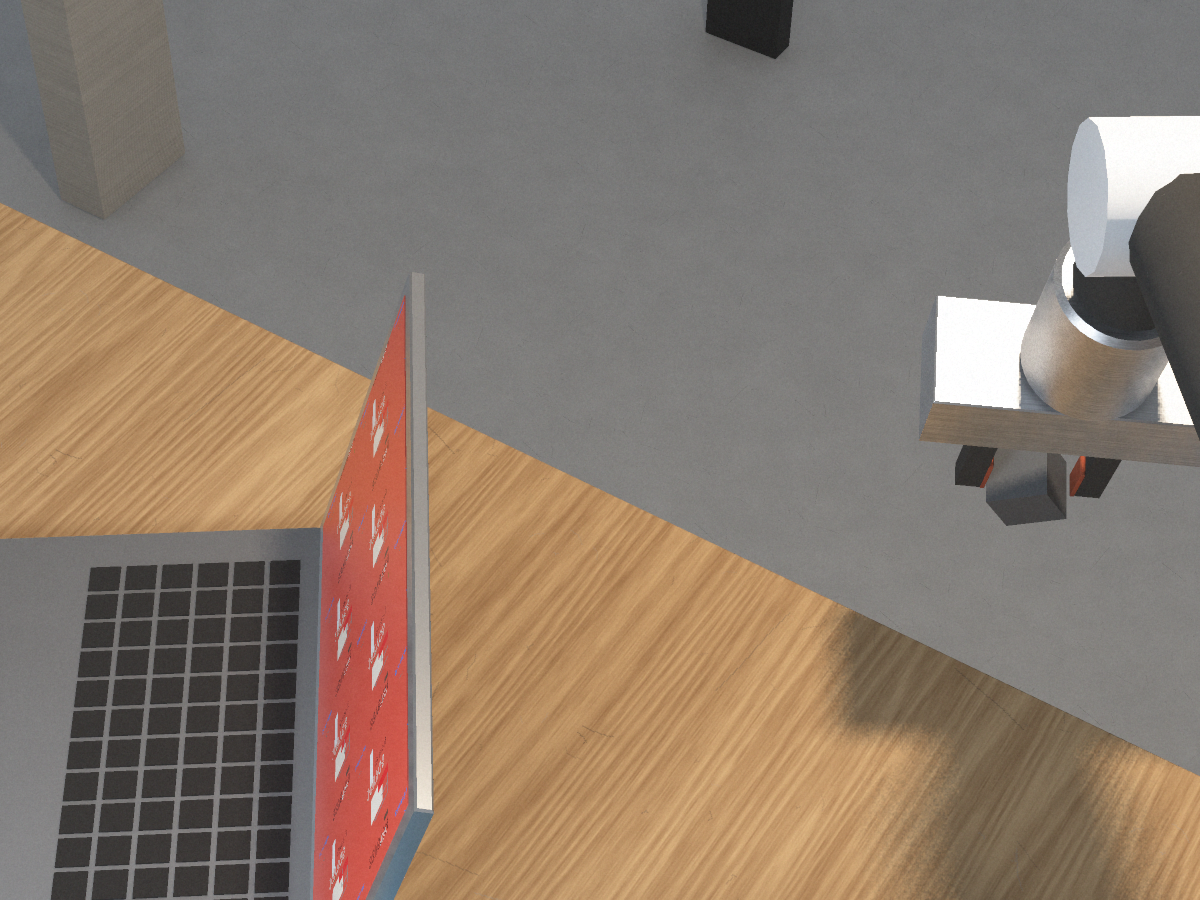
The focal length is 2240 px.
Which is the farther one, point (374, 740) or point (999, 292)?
point (999, 292)

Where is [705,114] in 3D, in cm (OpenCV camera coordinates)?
(13.9, -44.3, 295.5)

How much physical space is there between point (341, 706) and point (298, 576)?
0.480 feet

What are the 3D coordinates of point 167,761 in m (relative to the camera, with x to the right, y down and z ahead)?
(-0.214, 0.154, 1.107)

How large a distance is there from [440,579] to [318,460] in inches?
4.47

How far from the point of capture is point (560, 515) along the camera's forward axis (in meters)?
1.241

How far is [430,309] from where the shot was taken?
2686mm

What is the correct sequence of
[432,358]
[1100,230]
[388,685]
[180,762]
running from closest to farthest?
[1100,230] < [388,685] < [180,762] < [432,358]

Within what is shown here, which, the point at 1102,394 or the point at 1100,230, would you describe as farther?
the point at 1102,394

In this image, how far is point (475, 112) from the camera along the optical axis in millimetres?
2949

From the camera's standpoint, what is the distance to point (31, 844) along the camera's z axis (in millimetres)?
1074

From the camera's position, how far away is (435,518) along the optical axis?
48.75 inches

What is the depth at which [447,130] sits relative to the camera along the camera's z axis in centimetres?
292.2

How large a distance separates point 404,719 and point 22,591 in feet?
1.144

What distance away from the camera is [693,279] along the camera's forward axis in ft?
8.962

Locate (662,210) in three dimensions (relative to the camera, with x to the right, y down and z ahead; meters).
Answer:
(0.079, -0.301, 2.819)

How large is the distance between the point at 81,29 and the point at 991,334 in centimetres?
180.0

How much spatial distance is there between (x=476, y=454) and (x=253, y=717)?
222 mm

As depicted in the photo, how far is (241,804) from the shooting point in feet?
3.577

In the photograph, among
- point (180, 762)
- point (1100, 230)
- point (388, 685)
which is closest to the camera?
point (1100, 230)

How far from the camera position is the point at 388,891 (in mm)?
913

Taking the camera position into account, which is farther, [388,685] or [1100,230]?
[388,685]

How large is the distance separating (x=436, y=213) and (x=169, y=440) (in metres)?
1.560
